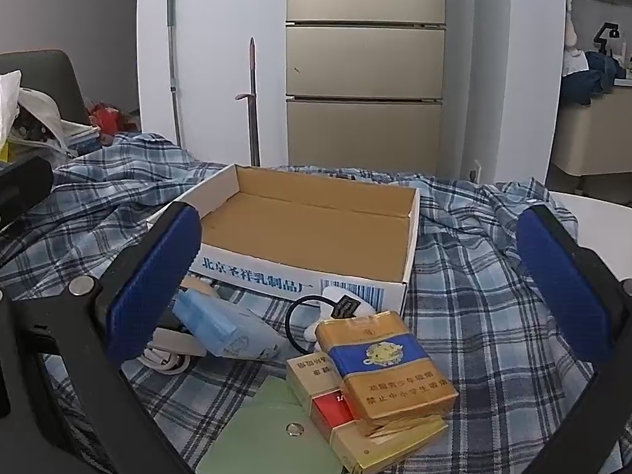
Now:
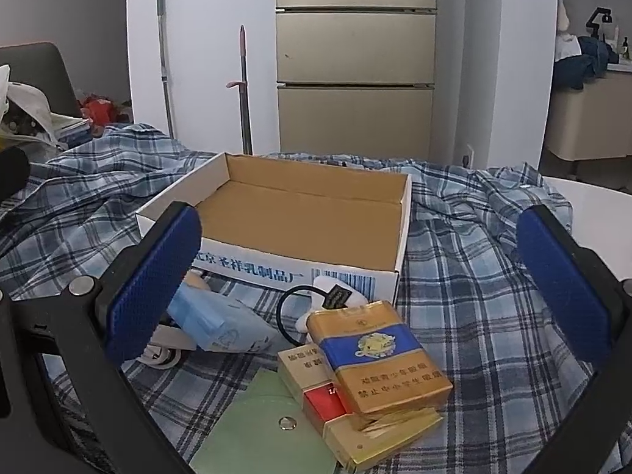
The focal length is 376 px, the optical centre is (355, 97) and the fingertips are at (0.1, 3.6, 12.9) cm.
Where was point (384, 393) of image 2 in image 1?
[391, 399]
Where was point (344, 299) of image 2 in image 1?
[352, 309]
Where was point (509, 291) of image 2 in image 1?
[514, 304]
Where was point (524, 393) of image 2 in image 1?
[528, 403]
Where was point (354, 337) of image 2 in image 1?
[362, 346]
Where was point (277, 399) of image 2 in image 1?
[285, 406]
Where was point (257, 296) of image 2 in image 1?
[266, 305]
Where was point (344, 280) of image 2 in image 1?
[353, 290]
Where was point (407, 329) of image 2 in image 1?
[414, 339]
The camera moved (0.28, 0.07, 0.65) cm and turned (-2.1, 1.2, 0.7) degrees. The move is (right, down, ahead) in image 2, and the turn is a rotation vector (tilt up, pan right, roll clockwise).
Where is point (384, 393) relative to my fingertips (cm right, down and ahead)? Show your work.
In image 1: (391, 399)
Lens distortion: too large to triangulate
Estimated depth ≈ 14.2 cm
Right of the camera ≈ 1.4 cm
Down from the camera ≈ 14.5 cm
Offset = (right, down, depth) − fingertips = (1.4, 14.5, 14.2) − (0.1, 3.6, 12.9) = (1.3, 10.9, 1.3) cm
Between the fingers? no
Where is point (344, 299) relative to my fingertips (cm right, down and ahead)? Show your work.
In image 1: (352, 309)
Lens distortion: too large to triangulate
Estimated depth ≈ 23.0 cm
Right of the camera ≈ -0.8 cm
Down from the camera ≈ 13.8 cm
Offset = (right, down, depth) − fingertips = (-0.8, 13.8, 23.0) − (0.1, 3.6, 12.9) = (-0.9, 10.2, 10.1) cm
Between the fingers? no
